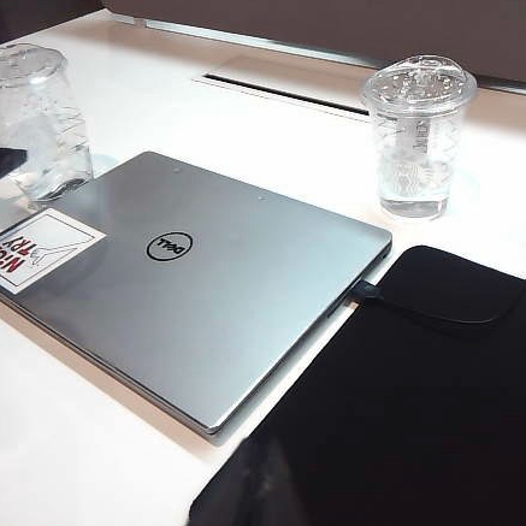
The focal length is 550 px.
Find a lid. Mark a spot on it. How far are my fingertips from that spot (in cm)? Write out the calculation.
Where the fingertips would meet: pixel (262, 462), depth ~ 9.6 cm
Lid: pixel (423, 83), depth ~ 45.6 cm
Ahead = object depth - fingertip depth = 45.6 - 9.6 = 36.0 cm
Right of the fingertips ~ 10.0 cm
Down from the fingertips ~ -17.5 cm
Total distance = sqrt(ahead**2 + right**2 + down**2) = sqrt(36.0**2 + 10.0**2 + (-17.5)**2) = 41.3 cm
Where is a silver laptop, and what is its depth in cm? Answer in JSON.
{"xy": [179, 275], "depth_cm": 44.9}
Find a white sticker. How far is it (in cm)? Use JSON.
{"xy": [40, 244], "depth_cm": 49.9}
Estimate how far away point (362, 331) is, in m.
0.40
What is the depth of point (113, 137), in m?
0.71
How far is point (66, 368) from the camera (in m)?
0.40
